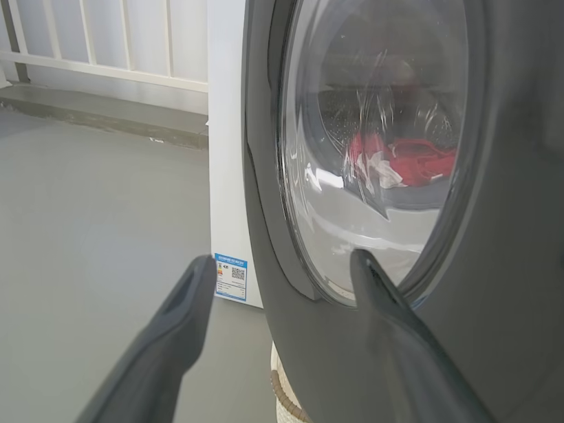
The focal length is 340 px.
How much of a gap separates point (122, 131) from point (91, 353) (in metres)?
0.983

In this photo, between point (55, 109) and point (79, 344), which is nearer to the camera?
point (79, 344)

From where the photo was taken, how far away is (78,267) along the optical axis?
0.746m

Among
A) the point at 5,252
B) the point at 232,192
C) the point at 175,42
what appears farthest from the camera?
the point at 175,42

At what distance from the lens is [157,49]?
1.140m

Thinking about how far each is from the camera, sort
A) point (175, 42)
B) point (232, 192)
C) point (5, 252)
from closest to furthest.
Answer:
point (232, 192)
point (5, 252)
point (175, 42)

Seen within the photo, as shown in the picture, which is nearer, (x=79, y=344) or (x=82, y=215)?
(x=79, y=344)

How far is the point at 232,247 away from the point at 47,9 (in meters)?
1.212

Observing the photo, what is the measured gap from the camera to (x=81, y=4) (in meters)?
1.105

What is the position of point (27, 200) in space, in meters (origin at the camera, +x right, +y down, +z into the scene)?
(-0.722, -0.030, 0.949)

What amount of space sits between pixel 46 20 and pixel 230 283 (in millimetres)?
1231

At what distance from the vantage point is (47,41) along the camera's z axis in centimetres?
121.6

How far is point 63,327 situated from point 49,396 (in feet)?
0.442

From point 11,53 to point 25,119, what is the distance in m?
0.321

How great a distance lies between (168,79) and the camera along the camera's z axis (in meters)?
1.180

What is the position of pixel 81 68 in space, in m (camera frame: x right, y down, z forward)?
(-0.757, -0.540, 1.247)

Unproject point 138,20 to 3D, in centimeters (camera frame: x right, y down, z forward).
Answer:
(-48.1, -63.8, 109.9)

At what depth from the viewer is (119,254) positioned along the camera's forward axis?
795 mm

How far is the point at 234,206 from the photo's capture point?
55.3cm

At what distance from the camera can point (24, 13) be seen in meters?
1.175

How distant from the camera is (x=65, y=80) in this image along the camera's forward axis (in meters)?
1.350

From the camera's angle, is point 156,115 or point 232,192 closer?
point 232,192

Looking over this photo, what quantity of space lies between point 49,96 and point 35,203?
2.153 ft
